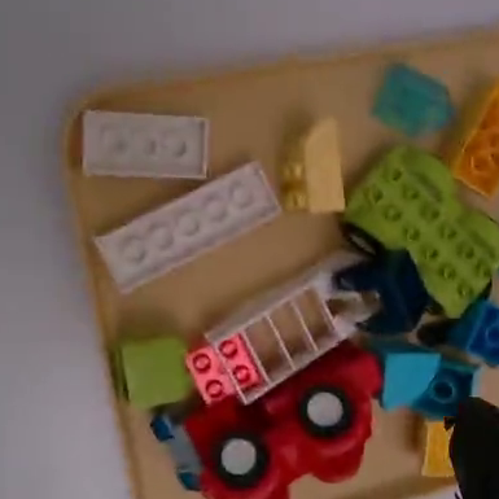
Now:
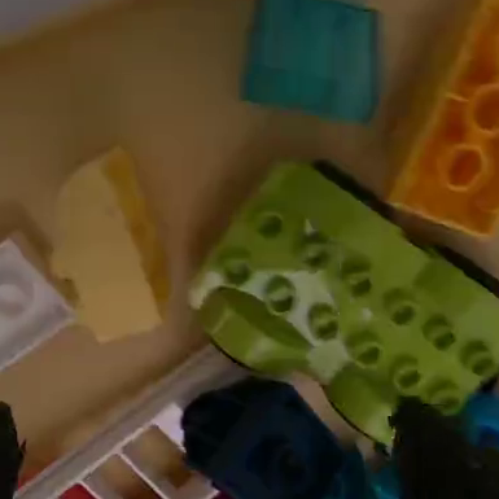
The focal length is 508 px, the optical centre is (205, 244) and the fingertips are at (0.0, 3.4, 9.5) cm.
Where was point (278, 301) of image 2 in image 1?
[393, 215]
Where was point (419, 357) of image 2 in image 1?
[456, 261]
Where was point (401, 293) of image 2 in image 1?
[450, 223]
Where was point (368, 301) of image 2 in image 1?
[435, 225]
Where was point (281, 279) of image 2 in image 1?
[395, 204]
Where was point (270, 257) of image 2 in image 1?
[391, 191]
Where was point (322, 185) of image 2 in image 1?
[419, 159]
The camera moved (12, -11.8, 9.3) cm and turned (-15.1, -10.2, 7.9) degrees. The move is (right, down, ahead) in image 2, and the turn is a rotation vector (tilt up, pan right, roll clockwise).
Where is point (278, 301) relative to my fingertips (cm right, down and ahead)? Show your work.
In image 1: (393, 215)
Lens distortion: small
Without the rotation = (393, 215) rotated by (15.1, 10.2, -7.9) degrees = (504, 29)
Shift in y = 29 - 301 = -272 px
Pixels from centre = 29 - 244 = -215 px
Depth = (focal length * move down - pixels from centre * move ahead) / shift = (508 * (-11.8) - (-215) * 9.3) / (-272) = (-5994.4 - (-1999.5)) / (-272) = -3994.9 / (-272) = 14.7 cm
Right of the camera = (x - centre x) * depth / focal length = (278 - 205) * 14.7 / 508 = 2.1 cm
Down from the camera = (y - centre y) * depth / focal length = (301 - 244) * 14.7 / 508 = 1.6 cm
From the fingertips = (right, down, depth) - fingertips = (2.1, 1.6, 14.7) - (0.0, 3.4, 9.5) = (2.1, -1.8, 5.2) cm
Between the fingers? no
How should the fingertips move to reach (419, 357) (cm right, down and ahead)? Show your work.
In image 1: (456, 261)
Lens distortion: small
Without the rotation = (456, 261) rotated by (15.1, 10.2, -7.9) degrees = (584, 71)
Shift in y = 71 - 357 = -286 px
Pixels from centre = 71 - 244 = -173 px
Depth = (focal length * move down - pixels from centre * move ahead) / shift = (508 * (-11.8) - (-173) * 9.3) / (-286) = (-5994.4 - (-1608.9)) / (-286) = -4385.5 / (-286) = 15.3 cm
Right of the camera = (x - centre x) * depth / focal length = (419 - 205) * 15.3 / 508 = 6.4 cm
Down from the camera = (y - centre y) * depth / focal length = (357 - 244) * 15.3 / 508 = 3.4 cm
From the fingertips = (right, down, depth) - fingertips = (6.4, 3.4, 15.3) - (0.0, 3.4, 9.5) = (6.4, 0.0, 5.8) cm
Between the fingers? no
